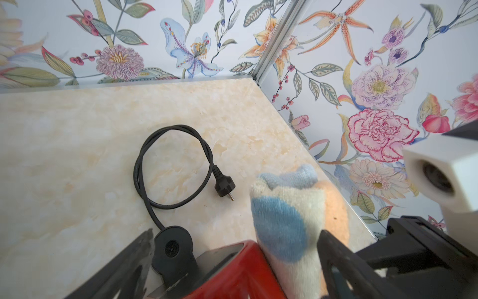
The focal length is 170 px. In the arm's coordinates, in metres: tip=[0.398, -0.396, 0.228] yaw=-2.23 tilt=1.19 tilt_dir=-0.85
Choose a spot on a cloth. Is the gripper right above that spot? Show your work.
Cloth: pixel (287, 220)
Spot straight below the gripper: (178, 269)
Gap right in the image: about 0.025 m
Gap up in the image: about 0.010 m
Image right, in the arm's axes = (cos(yaw), sin(yaw)) = (cos(-2.23), sin(-2.23)) = (-0.612, -0.790)
Image up, in the arm's axes = (-sin(yaw), cos(yaw)) = (0.790, -0.612)
Move = gap right * image right + gap up * image up = 0.025 * (-0.612, -0.790) + 0.010 * (0.790, -0.612) = (-0.007, -0.026) m
New position = tip + move = (0.398, -0.396) + (-0.007, -0.026) = (0.391, -0.422) m
Length of the move = sqrt((-0.007)^2 + (-0.026)^2) = 0.027 m
Lined up (within 0.02 m)? 0.027 >= 0.02, so no
